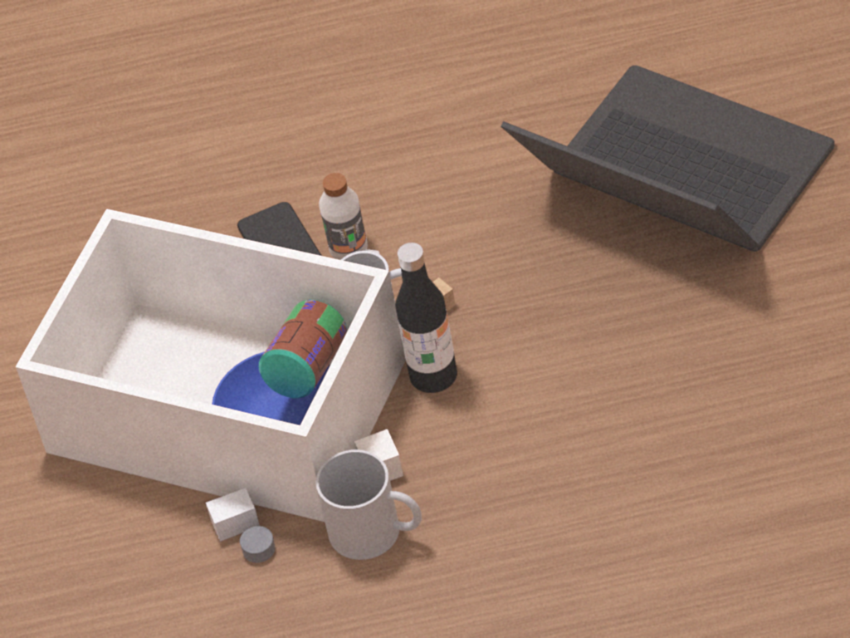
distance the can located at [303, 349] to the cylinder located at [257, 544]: 0.24 m
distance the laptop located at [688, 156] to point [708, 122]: 0.06 m
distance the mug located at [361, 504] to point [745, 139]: 0.78 m
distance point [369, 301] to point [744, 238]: 0.49 m
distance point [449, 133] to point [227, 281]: 0.42 m
